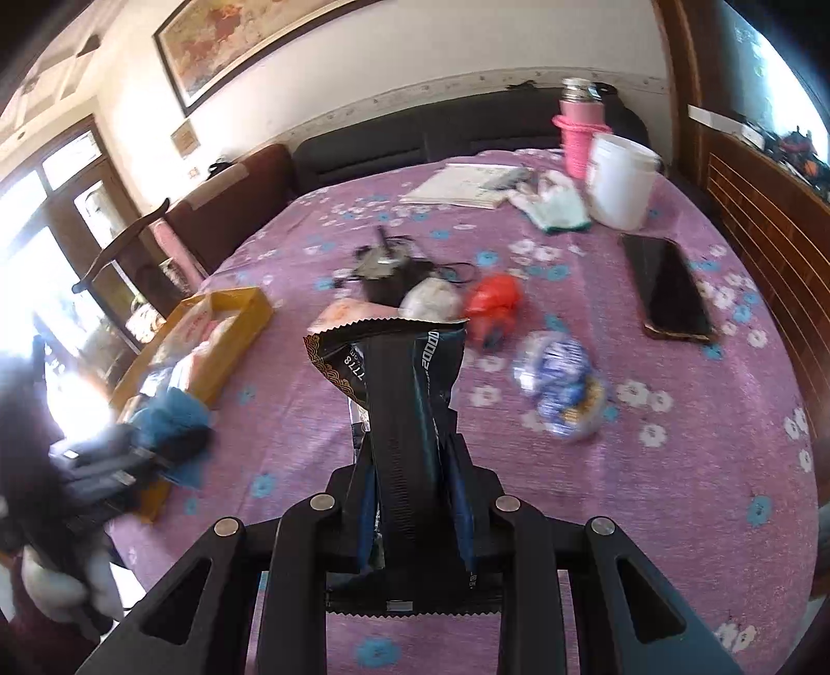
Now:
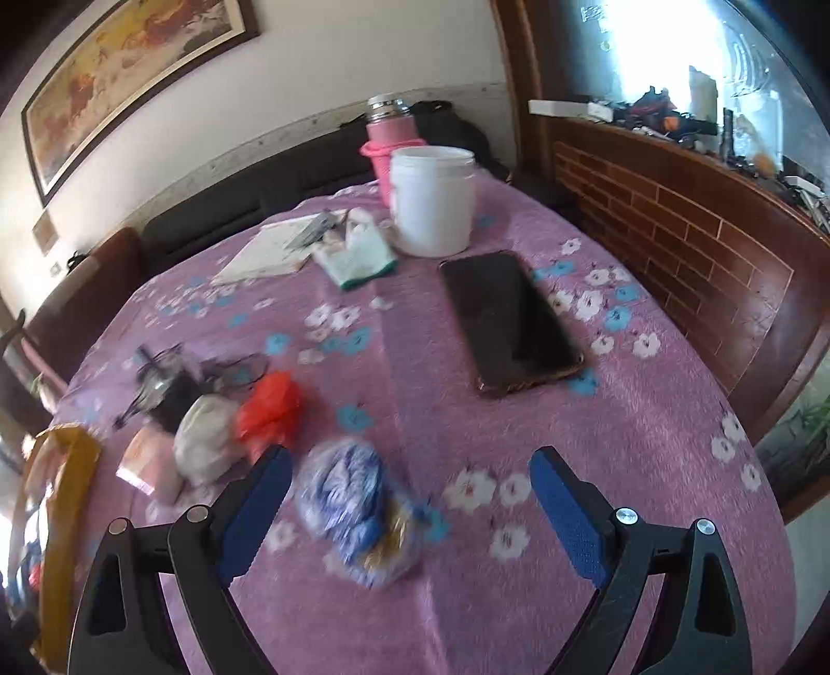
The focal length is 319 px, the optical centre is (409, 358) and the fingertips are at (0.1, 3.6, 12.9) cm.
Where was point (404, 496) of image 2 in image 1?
[599, 378]
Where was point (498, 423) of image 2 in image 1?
[656, 356]
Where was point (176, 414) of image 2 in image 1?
[393, 289]
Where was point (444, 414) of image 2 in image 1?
[619, 339]
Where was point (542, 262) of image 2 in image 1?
[695, 257]
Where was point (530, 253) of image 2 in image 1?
[687, 247]
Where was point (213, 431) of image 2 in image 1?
[446, 305]
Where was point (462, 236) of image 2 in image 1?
[639, 218]
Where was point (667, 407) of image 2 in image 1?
[762, 384]
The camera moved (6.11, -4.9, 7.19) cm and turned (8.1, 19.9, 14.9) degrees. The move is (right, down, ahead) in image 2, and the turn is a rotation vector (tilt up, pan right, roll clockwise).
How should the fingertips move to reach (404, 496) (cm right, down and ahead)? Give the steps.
Same point in image 1: (599, 378)
Lens distortion: too large to triangulate
Depth ~ 14.4 cm
Right of the camera ~ -0.3 cm
Down from the camera ~ 6.6 cm
From the fingertips = (right, down, depth) - fingertips = (-0.3, 6.6, 14.4) - (0.1, 3.6, 12.9) = (-0.4, 3.0, 1.5) cm
Between the fingers? no
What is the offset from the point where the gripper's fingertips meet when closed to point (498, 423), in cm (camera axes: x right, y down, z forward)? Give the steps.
Same point in image 1: (656, 356)
Lens distortion: too large to triangulate
Depth ~ 18.1 cm
Right of the camera ~ 5.3 cm
Down from the camera ~ 3.8 cm
From the fingertips = (right, down, depth) - fingertips = (5.3, 3.8, 18.1) - (0.1, 3.6, 12.9) = (5.2, 0.2, 5.2) cm
Between the fingers? no
